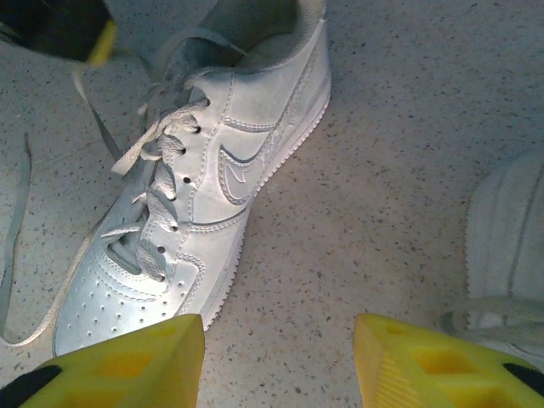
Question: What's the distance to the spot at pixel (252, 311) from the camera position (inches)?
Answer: approximately 9 inches

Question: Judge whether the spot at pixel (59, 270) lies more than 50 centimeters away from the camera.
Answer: no

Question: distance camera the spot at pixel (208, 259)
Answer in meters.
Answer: approximately 0.19 meters

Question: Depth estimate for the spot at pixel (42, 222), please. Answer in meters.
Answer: approximately 0.27 meters

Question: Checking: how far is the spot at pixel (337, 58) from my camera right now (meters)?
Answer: approximately 0.29 meters

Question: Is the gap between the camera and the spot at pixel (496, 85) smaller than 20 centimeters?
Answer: no

